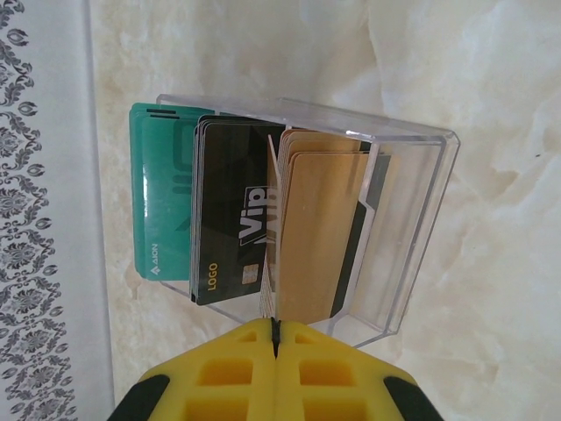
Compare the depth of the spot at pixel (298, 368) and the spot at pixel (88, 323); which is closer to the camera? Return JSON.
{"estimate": "spot at pixel (298, 368)"}
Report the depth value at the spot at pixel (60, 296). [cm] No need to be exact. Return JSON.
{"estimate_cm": 41}
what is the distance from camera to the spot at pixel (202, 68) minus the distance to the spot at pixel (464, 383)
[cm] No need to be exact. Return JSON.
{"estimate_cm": 6}
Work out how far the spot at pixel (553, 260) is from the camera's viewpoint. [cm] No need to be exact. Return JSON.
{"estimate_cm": 13}
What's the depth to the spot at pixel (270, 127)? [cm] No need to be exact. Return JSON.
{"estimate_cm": 15}
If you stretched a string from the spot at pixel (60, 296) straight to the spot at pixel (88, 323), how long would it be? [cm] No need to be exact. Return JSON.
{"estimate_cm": 6}
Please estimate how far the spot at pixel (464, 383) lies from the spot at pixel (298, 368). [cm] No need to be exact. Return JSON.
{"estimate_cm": 14}
